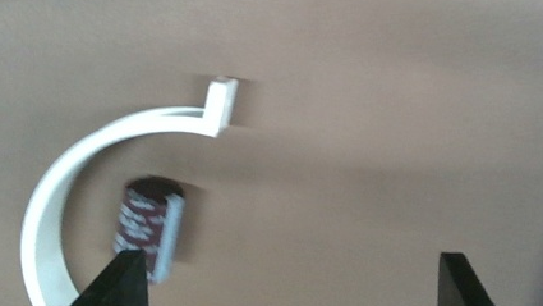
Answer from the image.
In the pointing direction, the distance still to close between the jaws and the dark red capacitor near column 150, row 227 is 73 mm.
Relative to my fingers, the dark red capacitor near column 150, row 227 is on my left.
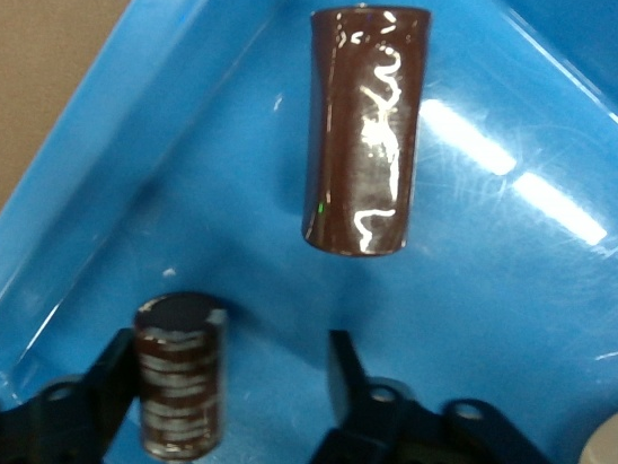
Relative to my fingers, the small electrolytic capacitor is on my left.
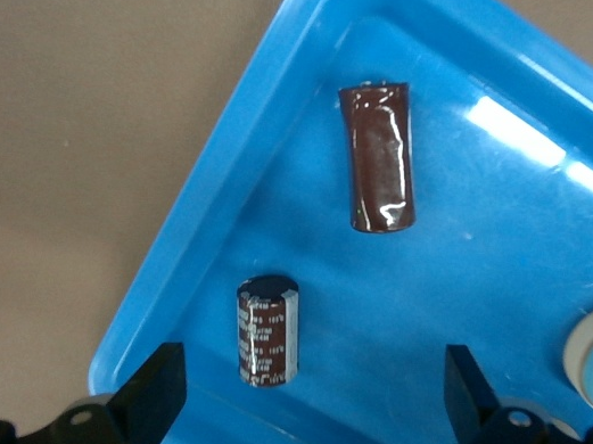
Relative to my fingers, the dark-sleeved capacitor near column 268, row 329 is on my left.
